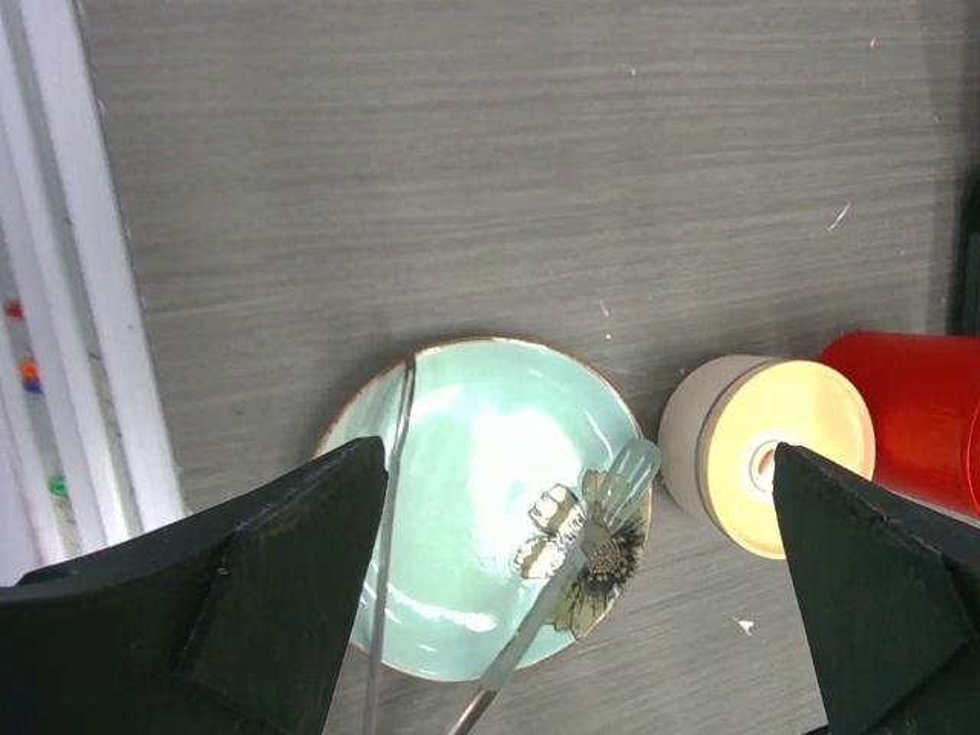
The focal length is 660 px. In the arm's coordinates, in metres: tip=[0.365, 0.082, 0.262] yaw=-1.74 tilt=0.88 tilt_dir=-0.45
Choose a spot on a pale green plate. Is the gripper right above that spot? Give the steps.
Pale green plate: pixel (475, 414)
Where the gripper would land: (451, 388)
Offset right in the picture ≈ 0.014 m
Offset up in the picture ≈ -0.015 m
Picture right, in the arm's axes = (cos(yaw), sin(yaw)) = (cos(-1.74), sin(-1.74)) = (-0.168, -0.986)
Picture up, in the arm's axes = (-sin(yaw), cos(yaw)) = (0.986, -0.168)
Move = offset right · picture right + offset up · picture up = 0.014 · (-0.168, -0.986) + (-0.015) · (0.986, -0.168) = (-0.017, -0.011) m
Goal = tip + move = (0.365, 0.082) + (-0.017, -0.011) = (0.348, 0.071) m
Distance to move = √((-0.017)² + (-0.011)²) = 0.02025 m
Lined up (within 0.02 m)? 0.02025 ≥ 0.02, so no
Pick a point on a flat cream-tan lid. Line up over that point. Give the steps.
Flat cream-tan lid: pixel (812, 429)
Where the gripper would land: (451, 388)
Offset right in the picture ≈ 0.200 m
Offset up in the picture ≈ -0.025 m
Picture right, in the arm's axes = (cos(yaw), sin(yaw)) = (cos(-1.74), sin(-1.74)) = (-0.168, -0.986)
Picture up, in the arm's axes = (-sin(yaw), cos(yaw)) = (0.986, -0.168)
Move = offset right · picture right + offset up · picture up = 0.200 · (-0.168, -0.986) + (-0.025) · (0.986, -0.168) = (-0.058, -0.193) m
Goal = tip + move = (0.365, 0.082) + (-0.058, -0.193) = (0.307, -0.111) m
Distance to move = √((-0.058)² + (-0.193)²) = 0.202 m
Lined up to begin with (within 0.02 m)? 0.202 ≥ 0.02, so no
